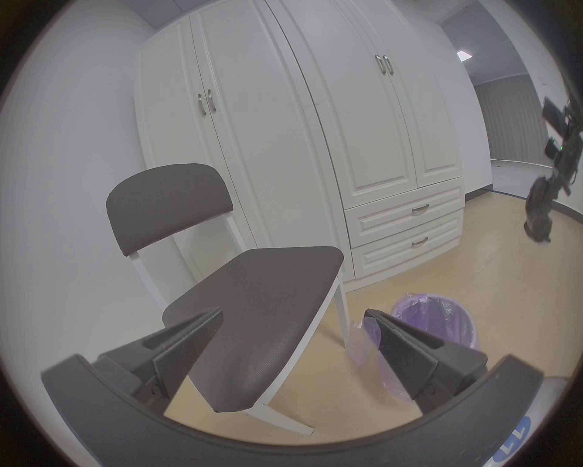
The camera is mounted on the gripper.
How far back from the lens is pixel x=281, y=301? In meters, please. 0.255 m.
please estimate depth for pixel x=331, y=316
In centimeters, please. 68.3 cm.
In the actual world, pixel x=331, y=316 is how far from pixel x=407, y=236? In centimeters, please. 54.4 cm.
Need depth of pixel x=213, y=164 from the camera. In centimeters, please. 56.4 cm.
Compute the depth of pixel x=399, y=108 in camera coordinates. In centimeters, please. 49.1 cm.
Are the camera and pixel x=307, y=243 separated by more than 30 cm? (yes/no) Yes.
